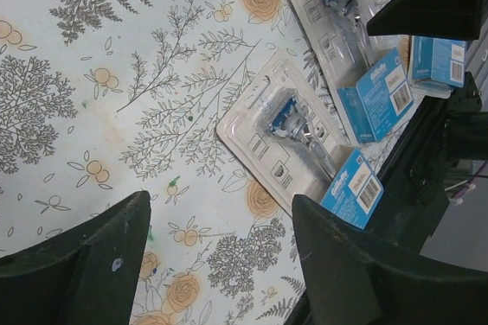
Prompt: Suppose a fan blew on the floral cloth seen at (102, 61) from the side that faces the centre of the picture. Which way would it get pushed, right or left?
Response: left

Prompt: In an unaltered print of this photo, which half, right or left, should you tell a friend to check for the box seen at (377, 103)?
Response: right

